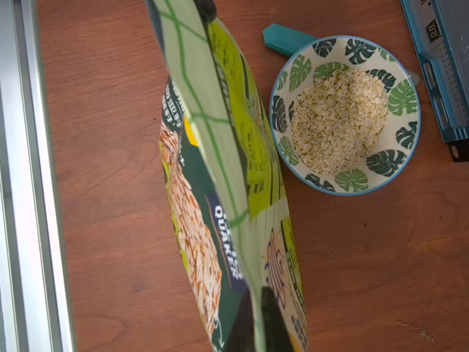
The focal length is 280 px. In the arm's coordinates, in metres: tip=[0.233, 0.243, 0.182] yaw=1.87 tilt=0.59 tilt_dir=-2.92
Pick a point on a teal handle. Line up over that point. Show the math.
Teal handle: pixel (286, 37)
Going straight down, the gripper lands at: (253, 229)
Offset right in the picture ≈ 0.030 m
Offset up in the picture ≈ 0.177 m
Picture right, in the arm's axes = (cos(yaw), sin(yaw)) = (cos(1.87), sin(1.87)) = (-0.295, 0.956)
Picture up, in the arm's axes = (-sin(yaw), cos(yaw)) = (-0.956, -0.295)
Move = offset right × picture right + offset up × picture up = 0.030 × (-0.295, 0.956) + 0.177 × (-0.956, -0.295) = (-0.178, -0.024) m
Goal = tip + move = (0.233, 0.243) + (-0.178, -0.024) = (0.055, 0.219) m
Distance to move = √((-0.178)² + (-0.024)²) = 0.180 m
Already lined up (within 0.02 m)? 0.180 ≥ 0.02, so no
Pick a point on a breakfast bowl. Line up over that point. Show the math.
Breakfast bowl: pixel (402, 102)
Going straight down, the gripper lands at: (253, 229)
Offset right in the picture ≈ 0.129 m
Offset up in the picture ≈ 0.108 m
Picture right, in the arm's axes = (cos(yaw), sin(yaw)) = (cos(1.87), sin(1.87)) = (-0.295, 0.956)
Picture up, in the arm's axes = (-sin(yaw), cos(yaw)) = (-0.956, -0.295)
Move = offset right × picture right + offset up × picture up = 0.129 × (-0.295, 0.956) + 0.108 × (-0.956, -0.295) = (-0.141, 0.091) m
Goal = tip + move = (0.233, 0.243) + (-0.141, 0.091) = (0.092, 0.334) m
Distance to move = √((-0.141)² + 0.091²) = 0.168 m
Already lined up (within 0.02 m)? 0.168 ≥ 0.02, so no
